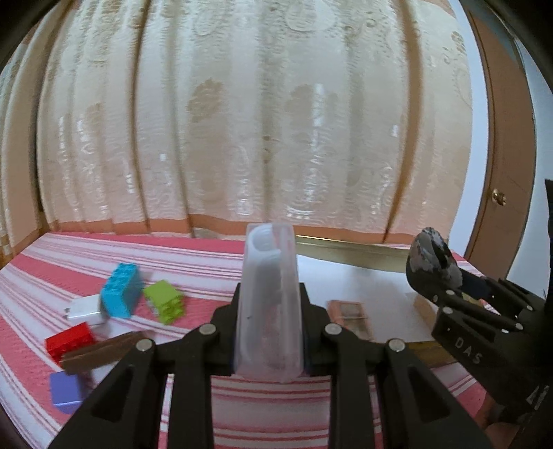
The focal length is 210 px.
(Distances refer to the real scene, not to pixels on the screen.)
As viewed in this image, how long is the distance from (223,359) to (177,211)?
35.9cm

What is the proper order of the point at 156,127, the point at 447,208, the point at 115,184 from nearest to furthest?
the point at 156,127 < the point at 115,184 < the point at 447,208

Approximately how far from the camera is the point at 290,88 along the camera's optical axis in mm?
300

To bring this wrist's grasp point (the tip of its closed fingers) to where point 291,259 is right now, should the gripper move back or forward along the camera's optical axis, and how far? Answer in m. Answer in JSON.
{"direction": "back", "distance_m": 0.035}

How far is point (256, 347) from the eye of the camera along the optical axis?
70mm

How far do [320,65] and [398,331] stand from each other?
42.0 cm

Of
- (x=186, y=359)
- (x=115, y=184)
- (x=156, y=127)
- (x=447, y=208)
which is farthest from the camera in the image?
(x=447, y=208)

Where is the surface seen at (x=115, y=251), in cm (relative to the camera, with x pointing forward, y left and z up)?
(32.2, 29.5, -2.9)

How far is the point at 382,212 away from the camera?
1.345 ft

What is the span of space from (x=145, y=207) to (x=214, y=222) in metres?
0.147

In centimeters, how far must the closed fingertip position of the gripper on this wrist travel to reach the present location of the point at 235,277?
18.1

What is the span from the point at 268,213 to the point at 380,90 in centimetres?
33.8

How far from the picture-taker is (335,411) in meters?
0.043

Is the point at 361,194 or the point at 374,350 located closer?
the point at 374,350

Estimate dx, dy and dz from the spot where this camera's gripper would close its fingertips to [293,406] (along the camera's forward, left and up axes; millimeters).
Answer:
(4, -19, -108)

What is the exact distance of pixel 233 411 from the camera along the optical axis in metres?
0.126

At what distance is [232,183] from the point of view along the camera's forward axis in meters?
0.362

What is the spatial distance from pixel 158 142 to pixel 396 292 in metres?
0.459

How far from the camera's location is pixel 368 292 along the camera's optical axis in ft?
0.905

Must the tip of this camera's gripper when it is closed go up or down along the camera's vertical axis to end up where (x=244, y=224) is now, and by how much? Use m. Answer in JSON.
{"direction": "up", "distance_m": 0.058}

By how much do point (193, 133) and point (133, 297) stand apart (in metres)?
0.298

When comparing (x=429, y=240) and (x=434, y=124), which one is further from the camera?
(x=434, y=124)

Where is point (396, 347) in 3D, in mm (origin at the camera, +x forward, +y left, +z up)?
(61, -48, -42)

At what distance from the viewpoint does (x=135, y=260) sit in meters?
0.306

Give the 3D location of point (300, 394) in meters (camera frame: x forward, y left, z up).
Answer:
(0.145, -0.026, -0.138)

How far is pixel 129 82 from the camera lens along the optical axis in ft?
0.778
